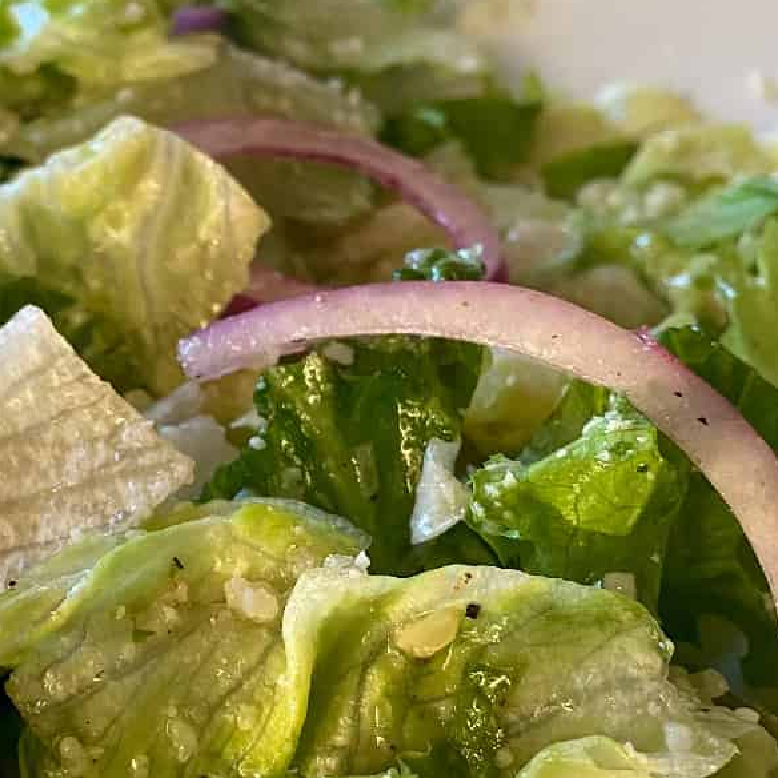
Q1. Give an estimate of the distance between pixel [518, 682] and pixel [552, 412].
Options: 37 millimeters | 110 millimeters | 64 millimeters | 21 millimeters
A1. 37 millimeters

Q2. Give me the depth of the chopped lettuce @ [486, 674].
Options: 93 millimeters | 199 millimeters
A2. 199 millimeters

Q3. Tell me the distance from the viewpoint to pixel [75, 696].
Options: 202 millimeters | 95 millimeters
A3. 202 millimeters

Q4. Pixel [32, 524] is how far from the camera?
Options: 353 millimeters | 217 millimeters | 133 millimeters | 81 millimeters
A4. 217 millimeters

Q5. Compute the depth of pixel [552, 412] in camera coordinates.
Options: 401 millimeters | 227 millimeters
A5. 227 millimeters

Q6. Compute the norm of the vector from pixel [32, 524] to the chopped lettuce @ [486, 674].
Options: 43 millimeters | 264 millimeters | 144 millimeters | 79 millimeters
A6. 43 millimeters

